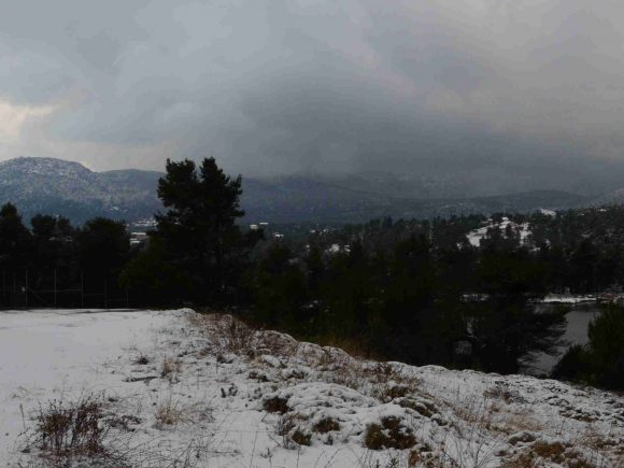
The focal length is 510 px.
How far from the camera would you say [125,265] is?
127ft

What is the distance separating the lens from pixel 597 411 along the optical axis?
1344 cm

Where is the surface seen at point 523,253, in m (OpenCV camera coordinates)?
(14.06, 1.32, 31.93)

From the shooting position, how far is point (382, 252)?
46994mm

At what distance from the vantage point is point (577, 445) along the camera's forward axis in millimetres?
6898

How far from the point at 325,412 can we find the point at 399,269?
91.9 ft

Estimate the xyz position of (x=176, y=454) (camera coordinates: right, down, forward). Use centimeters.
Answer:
(-138, 233, 545)

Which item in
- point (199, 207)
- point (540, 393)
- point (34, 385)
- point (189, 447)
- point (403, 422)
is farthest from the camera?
point (199, 207)

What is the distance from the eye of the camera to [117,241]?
134 ft

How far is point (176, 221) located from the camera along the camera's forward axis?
113 feet

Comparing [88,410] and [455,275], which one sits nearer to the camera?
[88,410]

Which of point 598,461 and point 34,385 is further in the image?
point 34,385

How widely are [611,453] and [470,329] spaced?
26195mm

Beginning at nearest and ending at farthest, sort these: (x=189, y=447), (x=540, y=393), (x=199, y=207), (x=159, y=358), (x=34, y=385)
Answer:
(x=189, y=447)
(x=34, y=385)
(x=159, y=358)
(x=540, y=393)
(x=199, y=207)

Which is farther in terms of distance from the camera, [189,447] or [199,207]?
[199,207]

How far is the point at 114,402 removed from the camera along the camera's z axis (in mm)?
7398

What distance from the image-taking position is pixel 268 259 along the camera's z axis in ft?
129

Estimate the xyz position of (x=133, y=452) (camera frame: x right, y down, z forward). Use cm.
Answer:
(-179, 226, 541)

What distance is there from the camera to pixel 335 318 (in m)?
32.2

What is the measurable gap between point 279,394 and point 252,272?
29650mm

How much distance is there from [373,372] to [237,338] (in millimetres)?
3758

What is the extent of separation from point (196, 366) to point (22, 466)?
5102 millimetres

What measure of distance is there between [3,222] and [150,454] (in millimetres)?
36950
